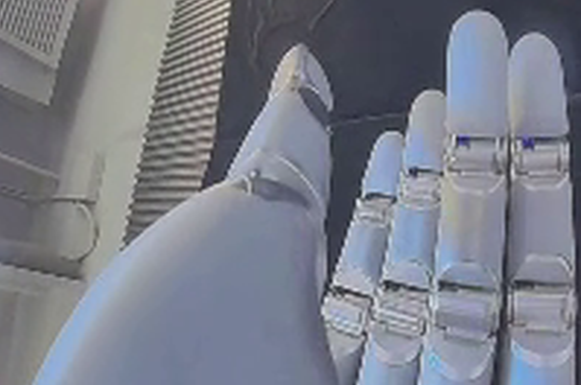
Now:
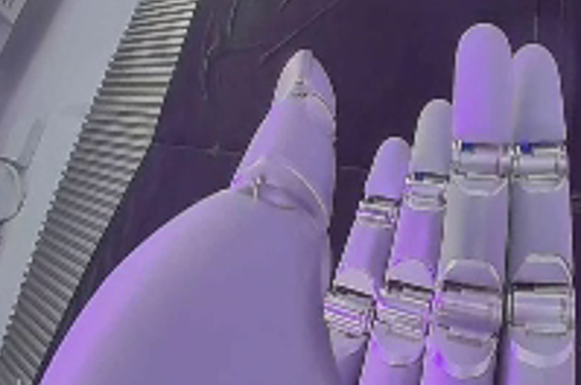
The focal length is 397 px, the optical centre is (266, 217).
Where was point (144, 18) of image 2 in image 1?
[183, 24]
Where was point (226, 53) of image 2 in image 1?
[274, 31]
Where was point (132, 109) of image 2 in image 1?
[189, 115]
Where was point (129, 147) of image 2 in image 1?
[193, 152]
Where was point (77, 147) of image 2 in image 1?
[141, 167]
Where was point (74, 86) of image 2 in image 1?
[127, 109]
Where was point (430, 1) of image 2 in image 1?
out of view
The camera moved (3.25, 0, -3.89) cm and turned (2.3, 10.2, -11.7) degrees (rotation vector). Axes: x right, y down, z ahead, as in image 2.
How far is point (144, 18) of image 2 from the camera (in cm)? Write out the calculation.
Match in image 1: (183, 24)
Lens distortion: too large to triangulate
Estimated depth ≈ 153.9 cm
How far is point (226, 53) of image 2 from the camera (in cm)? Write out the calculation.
Match in image 1: (274, 31)
Lens distortion: too large to triangulate
Estimated depth ≈ 118.8 cm
